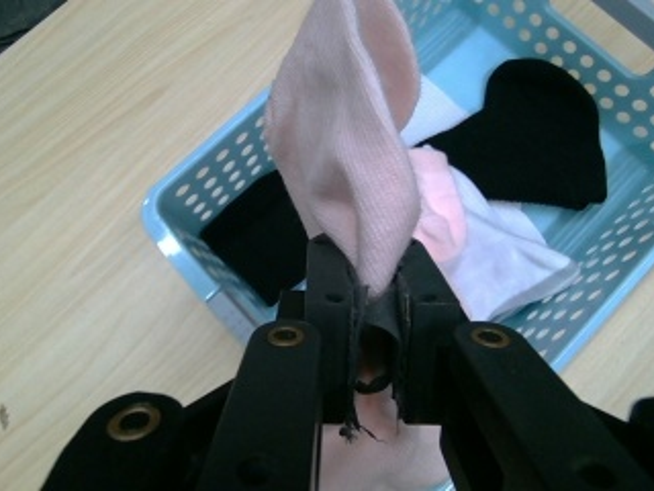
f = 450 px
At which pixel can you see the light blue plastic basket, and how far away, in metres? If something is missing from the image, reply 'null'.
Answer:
(197, 277), 0.226 meters
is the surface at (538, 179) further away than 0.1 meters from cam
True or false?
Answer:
True
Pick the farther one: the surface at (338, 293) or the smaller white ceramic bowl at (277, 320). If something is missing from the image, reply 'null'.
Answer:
null
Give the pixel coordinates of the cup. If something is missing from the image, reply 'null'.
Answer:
null
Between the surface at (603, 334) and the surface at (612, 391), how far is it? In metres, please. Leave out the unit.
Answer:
0.038
